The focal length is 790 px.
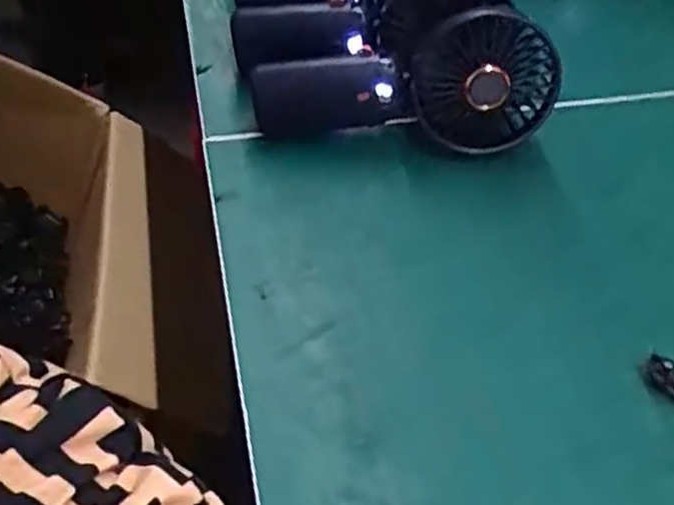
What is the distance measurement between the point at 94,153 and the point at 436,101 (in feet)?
2.59

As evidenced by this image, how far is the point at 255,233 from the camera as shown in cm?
48.5

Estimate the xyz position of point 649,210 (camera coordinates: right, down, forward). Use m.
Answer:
(0.196, -0.027, 0.499)

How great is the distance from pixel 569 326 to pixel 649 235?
9.2cm

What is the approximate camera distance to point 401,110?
1.726 ft

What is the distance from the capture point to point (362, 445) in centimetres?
38.6

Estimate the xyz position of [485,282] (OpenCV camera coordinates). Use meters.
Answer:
(0.089, 0.018, 0.475)

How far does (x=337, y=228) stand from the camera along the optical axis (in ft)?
1.61

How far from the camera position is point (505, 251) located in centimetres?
48.6

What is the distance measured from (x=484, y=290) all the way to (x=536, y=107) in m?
0.13

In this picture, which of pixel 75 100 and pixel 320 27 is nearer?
pixel 320 27

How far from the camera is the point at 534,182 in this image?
50.5 cm

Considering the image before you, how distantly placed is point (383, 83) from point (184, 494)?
12.30 inches

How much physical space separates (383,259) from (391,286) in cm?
2.5

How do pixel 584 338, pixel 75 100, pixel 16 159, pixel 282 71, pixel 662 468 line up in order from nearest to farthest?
pixel 662 468, pixel 584 338, pixel 282 71, pixel 75 100, pixel 16 159

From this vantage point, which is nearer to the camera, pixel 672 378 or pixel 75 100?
pixel 672 378

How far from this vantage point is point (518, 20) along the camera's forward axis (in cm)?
48.6

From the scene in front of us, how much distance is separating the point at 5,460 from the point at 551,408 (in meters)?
0.26

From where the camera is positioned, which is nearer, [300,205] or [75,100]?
[300,205]

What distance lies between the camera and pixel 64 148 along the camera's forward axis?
1.18 m

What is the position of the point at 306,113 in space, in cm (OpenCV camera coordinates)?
(-2.1, -9.6, 54.4)

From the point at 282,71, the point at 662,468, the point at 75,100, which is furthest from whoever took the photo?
the point at 75,100

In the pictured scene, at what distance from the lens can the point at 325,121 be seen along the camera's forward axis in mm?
537
